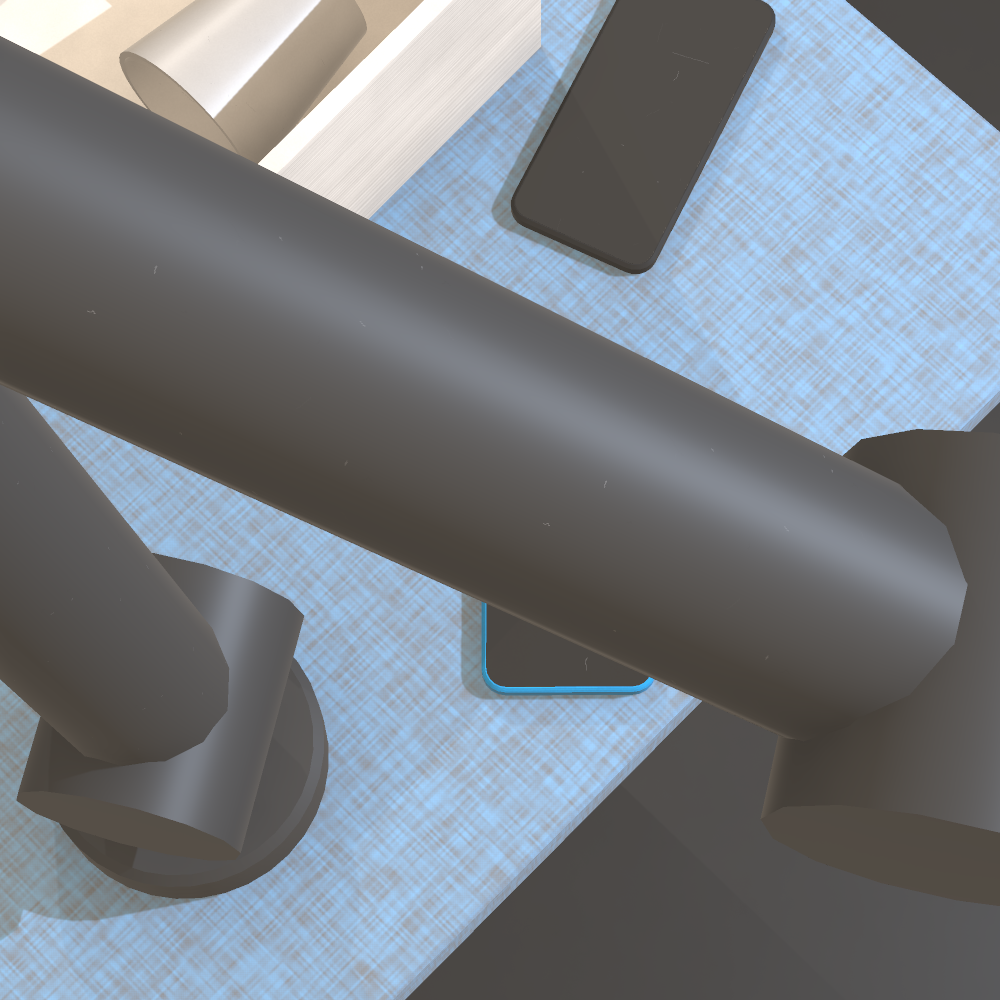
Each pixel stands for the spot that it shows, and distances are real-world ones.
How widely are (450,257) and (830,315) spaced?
6.60 inches

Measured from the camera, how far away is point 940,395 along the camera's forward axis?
1.245 meters

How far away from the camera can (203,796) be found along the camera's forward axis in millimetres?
1067

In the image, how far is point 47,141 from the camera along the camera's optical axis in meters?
0.594

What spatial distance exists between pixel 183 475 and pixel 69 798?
21.1 centimetres

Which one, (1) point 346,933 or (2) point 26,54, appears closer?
(2) point 26,54

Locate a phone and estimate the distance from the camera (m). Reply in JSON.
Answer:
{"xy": [640, 125], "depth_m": 1.277}

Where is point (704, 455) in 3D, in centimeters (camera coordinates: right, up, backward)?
(4.6, 1.0, -65.4)

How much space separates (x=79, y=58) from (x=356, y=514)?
0.706 m

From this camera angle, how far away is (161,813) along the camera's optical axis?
1057 mm

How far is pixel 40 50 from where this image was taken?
4.259 feet

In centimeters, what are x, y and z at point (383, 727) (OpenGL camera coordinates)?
(-4.8, -9.5, -120.3)

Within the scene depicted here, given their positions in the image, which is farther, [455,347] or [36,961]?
[36,961]

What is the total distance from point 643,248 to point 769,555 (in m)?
0.613

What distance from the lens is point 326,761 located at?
1183mm

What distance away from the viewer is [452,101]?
4.119ft

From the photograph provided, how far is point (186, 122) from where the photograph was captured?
1.279m

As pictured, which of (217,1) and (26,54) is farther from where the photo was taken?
(217,1)
